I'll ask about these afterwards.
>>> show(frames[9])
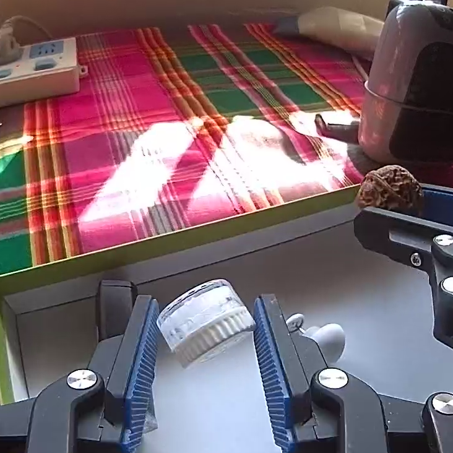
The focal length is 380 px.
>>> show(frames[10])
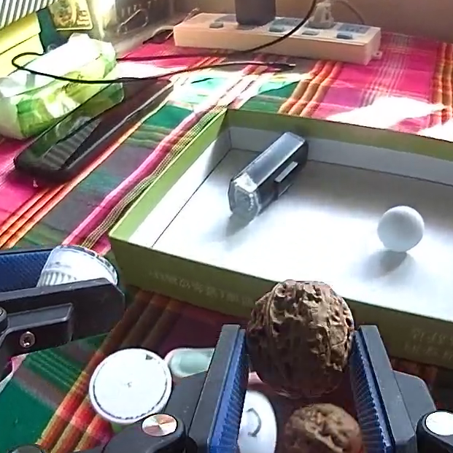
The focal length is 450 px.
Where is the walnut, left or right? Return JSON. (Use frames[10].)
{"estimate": "right"}

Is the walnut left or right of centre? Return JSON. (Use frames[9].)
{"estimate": "right"}

